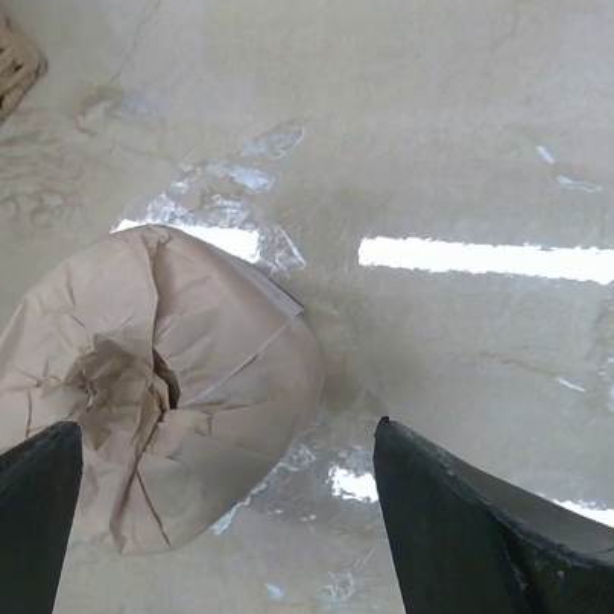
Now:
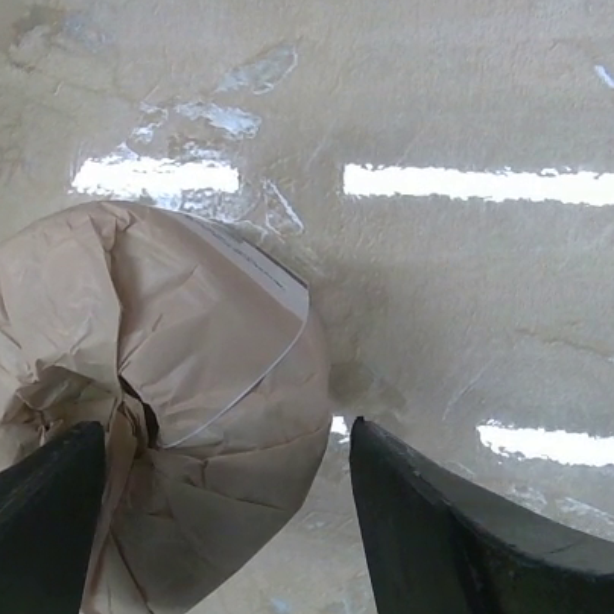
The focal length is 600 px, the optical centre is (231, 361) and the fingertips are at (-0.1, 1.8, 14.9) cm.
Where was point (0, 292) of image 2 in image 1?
[71, 286]
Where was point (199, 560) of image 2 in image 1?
[202, 493]
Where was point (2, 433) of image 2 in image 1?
[62, 392]
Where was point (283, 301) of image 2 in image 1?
[277, 303]
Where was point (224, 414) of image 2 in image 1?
[228, 379]
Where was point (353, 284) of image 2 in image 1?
[345, 312]
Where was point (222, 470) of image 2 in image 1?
[223, 422]
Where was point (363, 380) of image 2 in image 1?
[353, 392]
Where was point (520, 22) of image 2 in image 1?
[479, 110]
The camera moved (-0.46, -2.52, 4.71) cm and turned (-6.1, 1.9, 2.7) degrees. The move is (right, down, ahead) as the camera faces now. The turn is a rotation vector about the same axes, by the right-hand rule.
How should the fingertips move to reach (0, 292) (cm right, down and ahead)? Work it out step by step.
In image 1: (71, 286)
Lens distortion: small
Corrected for the turn = (71, 286) rotated by (6.1, -1.9, -2.7) degrees = (41, 227)
Shift in y = 227 - 292 = -65 px
Pixels from centre = 227 - 361 = -134 px
Depth = (focal length * move down - pixels from centre * move ahead) / shift = (600 * (-2.52) - (-134) * 4.71) / (-65) = (-1512 - (-631.14)) / (-65) = -880.86 / (-65) = 13.6 cm
Right of the camera = (x - centre x) * depth / focal length = (0 - 231) * 13.6 / 600 = -5.2 cm
Down from the camera = (y - centre y) * depth / focal length = (292 - 361) * 13.6 / 600 = -1.6 cm
Offset = (right, down, depth) - fingertips = (-5.2, -1.6, 13.6) - (-0.1, 1.8, 14.9) = (-5.1, -3.4, -1.3) cm
Would the fingertips close on that exact spot? no
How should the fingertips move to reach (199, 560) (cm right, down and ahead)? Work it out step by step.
In image 1: (202, 493)
Lens distortion: small
Corrected for the turn = (202, 493) rotated by (6.1, -1.9, -2.7) degrees = (187, 429)
Shift in y = 429 - 560 = -131 px
Pixels from centre = 429 - 361 = 68 px
Depth = (focal length * move down - pixels from centre * move ahead) / shift = (600 * (-2.52) - 68 * 4.71) / (-131) = (-1512 - 320.28) / (-131) = -1832.28 / (-131) = 14.0 cm
Right of the camera = (x - centre x) * depth / focal length = (199 - 231) * 14.0 / 600 = -0.7 cm
Down from the camera = (y - centre y) * depth / focal length = (560 - 361) * 14.0 / 600 = 4.6 cm
Offset = (right, down, depth) - fingertips = (-0.7, 4.6, 14.0) - (-0.1, 1.8, 14.9) = (-0.6, 2.8, -0.9) cm
Would the fingertips close on that exact spot? maybe
